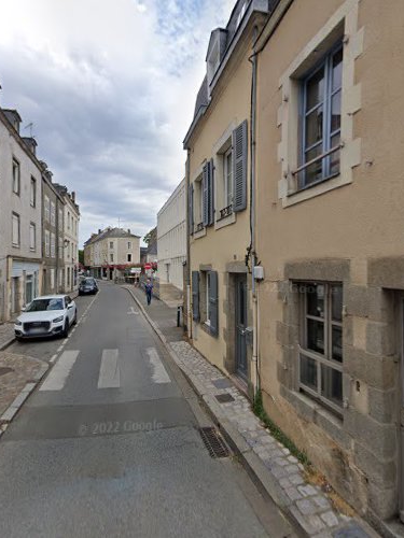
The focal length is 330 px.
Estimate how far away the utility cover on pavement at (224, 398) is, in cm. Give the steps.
Edge pixels: (216, 399), (233, 397)
Actual size ~ 29.5 cm
Size in the image = sqrt((233 - 216)**2 + (399 - 397)**2) = 17 px
Distance = focal length * actual size / size in the image = 330 * 29.5 / 17 = 572.6 cm
